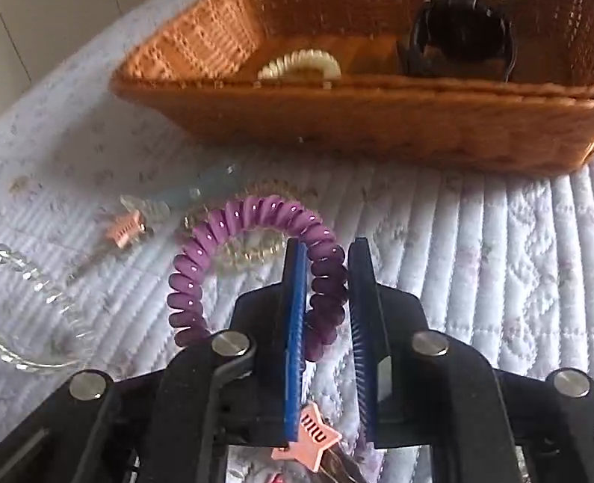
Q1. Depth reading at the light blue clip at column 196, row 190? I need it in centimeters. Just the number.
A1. 24.6

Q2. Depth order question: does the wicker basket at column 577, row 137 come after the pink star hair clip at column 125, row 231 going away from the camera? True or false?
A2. false

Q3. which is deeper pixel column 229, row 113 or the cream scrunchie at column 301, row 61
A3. cream scrunchie at column 301, row 61

